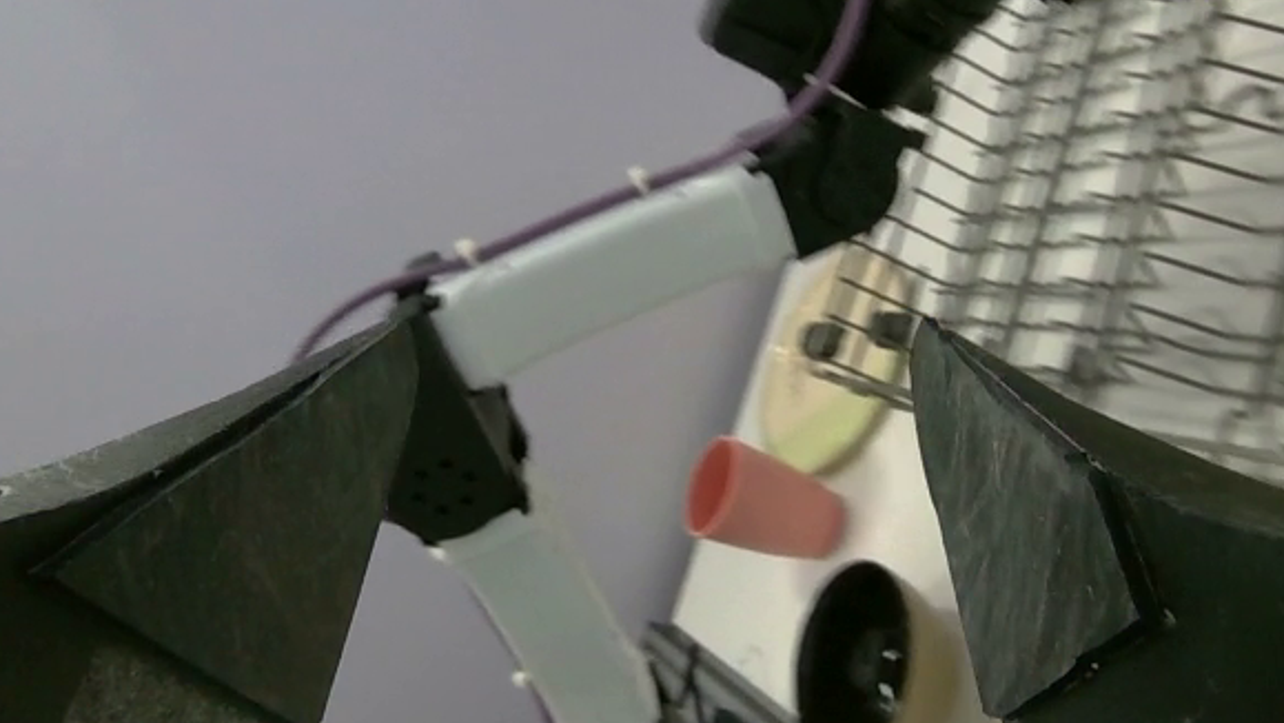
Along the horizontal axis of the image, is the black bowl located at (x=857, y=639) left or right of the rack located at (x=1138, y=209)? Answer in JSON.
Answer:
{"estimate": "left"}
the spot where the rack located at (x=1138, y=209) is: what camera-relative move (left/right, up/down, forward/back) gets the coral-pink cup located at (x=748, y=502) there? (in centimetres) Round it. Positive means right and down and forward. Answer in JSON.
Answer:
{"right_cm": 23, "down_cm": -21, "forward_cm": -11}
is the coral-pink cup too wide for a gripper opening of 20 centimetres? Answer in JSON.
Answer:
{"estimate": false}
